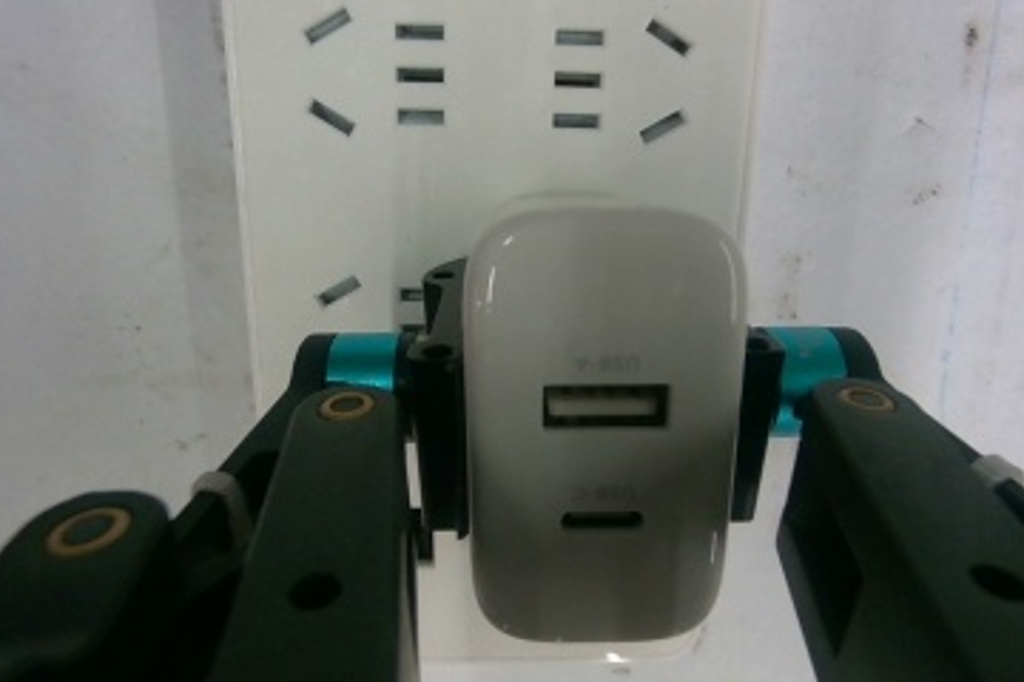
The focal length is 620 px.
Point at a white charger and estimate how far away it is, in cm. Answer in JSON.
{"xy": [607, 282], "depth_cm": 7.7}
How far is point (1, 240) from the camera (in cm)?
12.9
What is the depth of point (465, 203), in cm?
10.2
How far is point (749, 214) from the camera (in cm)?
13.3
